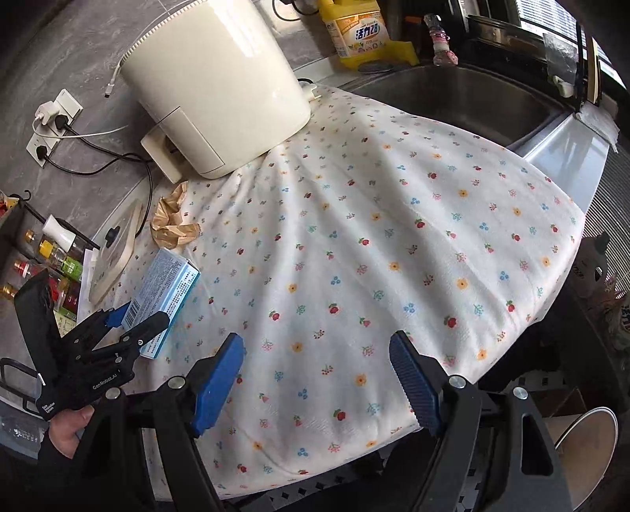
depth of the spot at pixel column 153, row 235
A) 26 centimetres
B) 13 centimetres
A
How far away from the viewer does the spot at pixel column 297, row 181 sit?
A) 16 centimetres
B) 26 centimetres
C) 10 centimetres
B
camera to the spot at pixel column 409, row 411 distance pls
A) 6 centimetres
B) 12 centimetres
B
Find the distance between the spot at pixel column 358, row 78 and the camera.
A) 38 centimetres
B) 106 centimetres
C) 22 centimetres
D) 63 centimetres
A
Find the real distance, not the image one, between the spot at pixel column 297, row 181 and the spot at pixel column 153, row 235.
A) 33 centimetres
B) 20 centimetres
B
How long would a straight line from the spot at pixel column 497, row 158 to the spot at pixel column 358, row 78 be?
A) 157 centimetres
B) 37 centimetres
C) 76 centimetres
B
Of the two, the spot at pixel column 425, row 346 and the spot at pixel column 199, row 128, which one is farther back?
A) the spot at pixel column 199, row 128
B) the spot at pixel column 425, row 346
A
